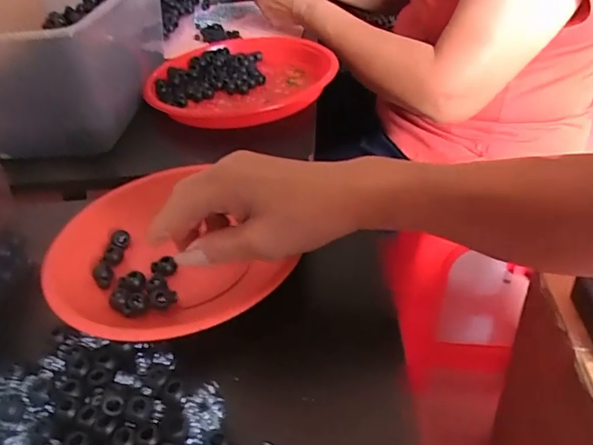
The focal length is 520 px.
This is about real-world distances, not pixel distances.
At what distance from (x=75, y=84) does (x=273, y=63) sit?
0.297 metres

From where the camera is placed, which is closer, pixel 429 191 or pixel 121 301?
pixel 429 191

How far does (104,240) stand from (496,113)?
0.575m

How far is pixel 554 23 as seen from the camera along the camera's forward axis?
0.620 meters

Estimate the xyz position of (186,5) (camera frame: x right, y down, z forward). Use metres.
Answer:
(-0.211, -0.415, 0.988)

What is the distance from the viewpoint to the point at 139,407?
0.294 m

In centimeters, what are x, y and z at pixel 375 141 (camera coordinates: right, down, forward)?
(12.8, -13.2, 83.7)

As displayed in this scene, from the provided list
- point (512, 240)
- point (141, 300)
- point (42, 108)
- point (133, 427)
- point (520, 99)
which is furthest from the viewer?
point (520, 99)

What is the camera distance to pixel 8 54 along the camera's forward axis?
501 millimetres

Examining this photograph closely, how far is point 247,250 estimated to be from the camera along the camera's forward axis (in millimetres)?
304

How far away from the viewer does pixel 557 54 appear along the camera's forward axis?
0.700m

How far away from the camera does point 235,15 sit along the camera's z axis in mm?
971

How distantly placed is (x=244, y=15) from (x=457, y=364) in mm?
794

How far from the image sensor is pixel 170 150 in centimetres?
61.6

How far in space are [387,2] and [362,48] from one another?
43.7 cm

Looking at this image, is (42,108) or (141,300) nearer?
(141,300)

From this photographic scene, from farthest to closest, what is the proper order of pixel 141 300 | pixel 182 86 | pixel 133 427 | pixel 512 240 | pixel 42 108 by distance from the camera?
1. pixel 182 86
2. pixel 42 108
3. pixel 141 300
4. pixel 512 240
5. pixel 133 427

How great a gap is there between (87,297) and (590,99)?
73.7 centimetres

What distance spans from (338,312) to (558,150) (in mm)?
568

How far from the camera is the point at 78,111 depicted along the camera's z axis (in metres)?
0.558

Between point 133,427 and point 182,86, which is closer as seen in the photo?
point 133,427

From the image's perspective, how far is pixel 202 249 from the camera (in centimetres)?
32.1

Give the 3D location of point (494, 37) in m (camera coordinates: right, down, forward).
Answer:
(0.234, -0.218, 0.610)
